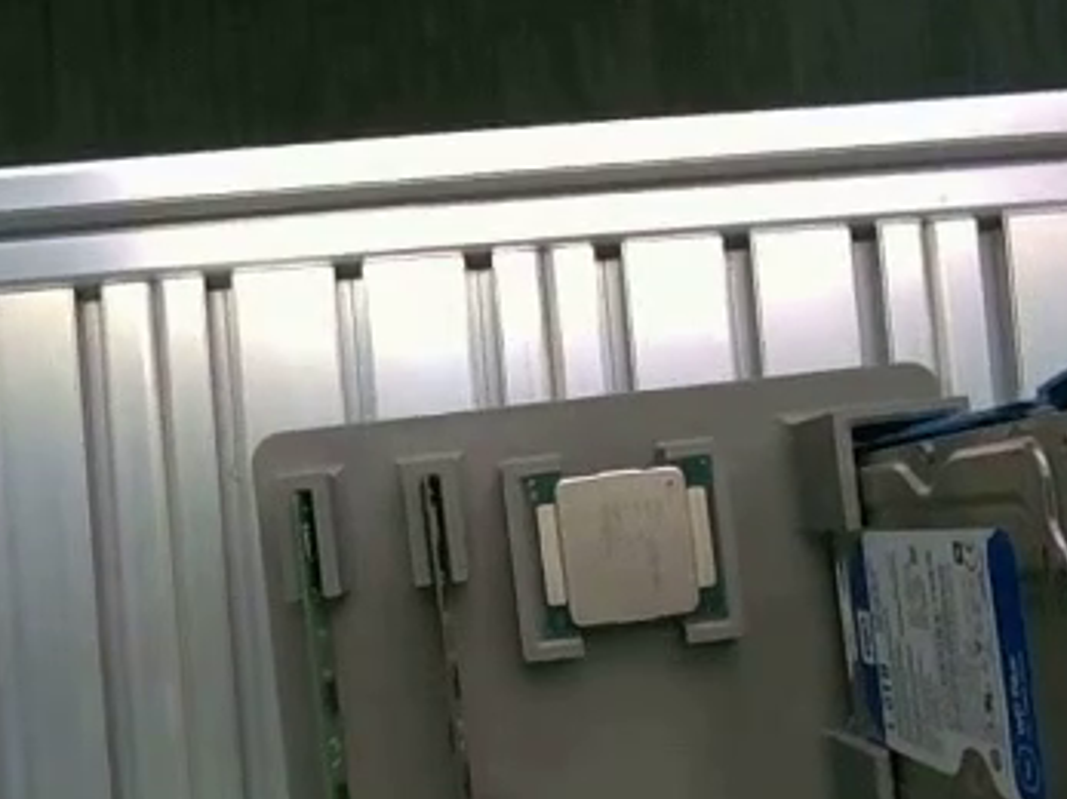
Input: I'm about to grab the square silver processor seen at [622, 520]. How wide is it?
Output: 3.8 centimetres.
